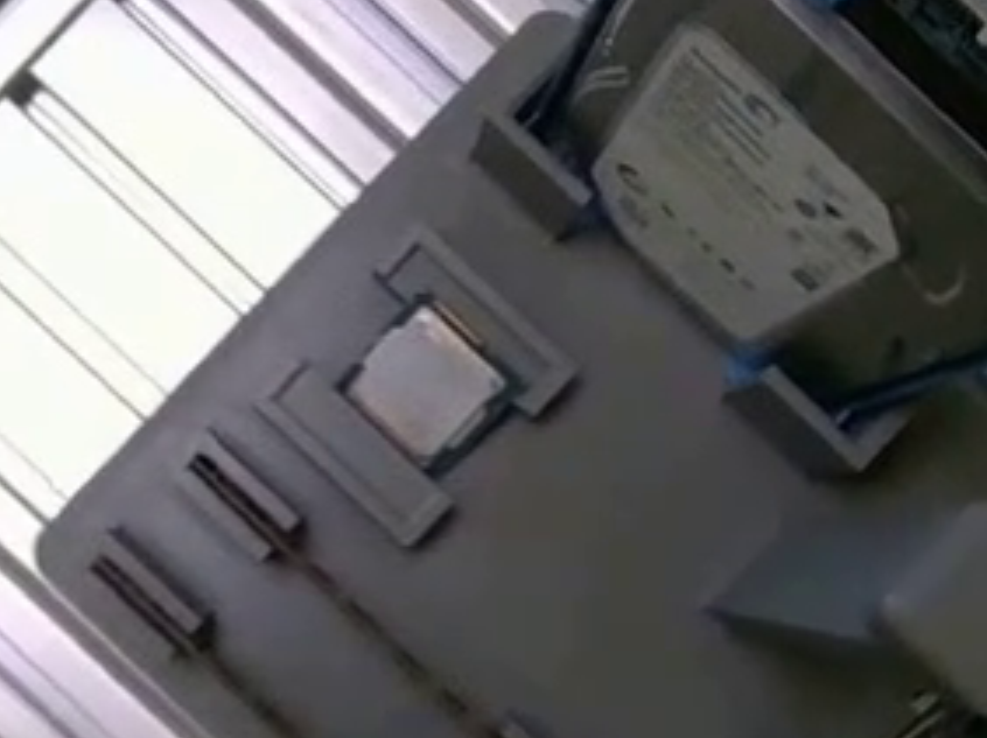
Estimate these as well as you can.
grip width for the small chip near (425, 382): 1.4 in
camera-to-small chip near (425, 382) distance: 14.2 in
